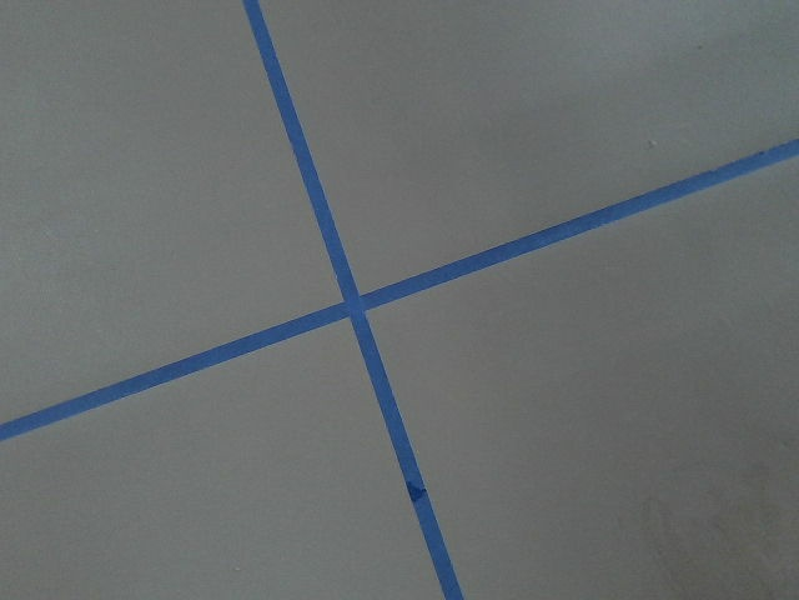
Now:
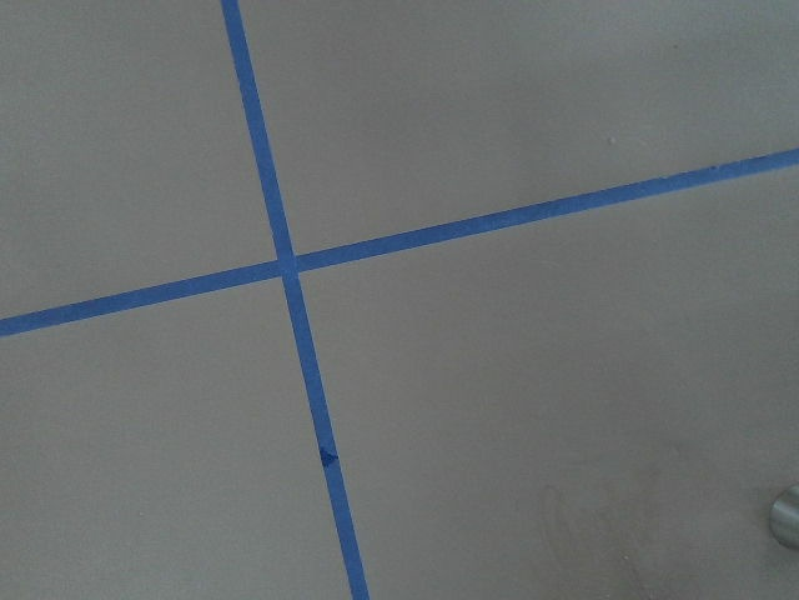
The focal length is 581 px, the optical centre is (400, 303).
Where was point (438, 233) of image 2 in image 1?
[496, 254]
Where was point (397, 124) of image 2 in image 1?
[441, 159]
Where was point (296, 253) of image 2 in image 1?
[361, 292]
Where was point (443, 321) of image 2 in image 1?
[514, 340]
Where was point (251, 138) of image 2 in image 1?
[307, 192]
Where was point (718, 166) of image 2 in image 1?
[766, 151]
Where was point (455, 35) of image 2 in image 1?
[484, 72]
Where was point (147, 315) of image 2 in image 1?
[228, 370]
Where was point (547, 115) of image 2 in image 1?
[584, 129]
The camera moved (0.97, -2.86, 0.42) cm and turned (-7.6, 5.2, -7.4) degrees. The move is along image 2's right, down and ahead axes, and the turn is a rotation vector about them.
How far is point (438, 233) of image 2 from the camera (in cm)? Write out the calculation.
Match in image 1: (496, 254)
Lens distortion: small
Corrected for the turn = (496, 254) rotated by (7.6, -5.2, 7.4) degrees = (454, 186)
Shift in y = 186 - 233 = -47 px
Pixels from centre = 186 - 303 = -117 px
Depth = (focal length · move down - pixels from centre · move ahead) / shift = (581 · (-2.86) - (-117) · 0.42) / (-47) = (-1661.66 - (-49.14)) / (-47) = -1612.52 / (-47) = 34.3 cm
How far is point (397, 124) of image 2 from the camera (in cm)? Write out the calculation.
Match in image 1: (441, 159)
Lens distortion: small
Corrected for the turn = (441, 159) rotated by (7.6, -5.2, 7.4) degrees = (413, 78)
Shift in y = 78 - 124 = -46 px
Pixels from centre = 78 - 303 = -225 px
Depth = (focal length · move down - pixels from centre · move ahead) / shift = (581 · (-2.86) - (-225) · 0.42) / (-46) = (-1661.66 - (-94.5)) / (-46) = -1567.16 / (-46) = 34.1 cm
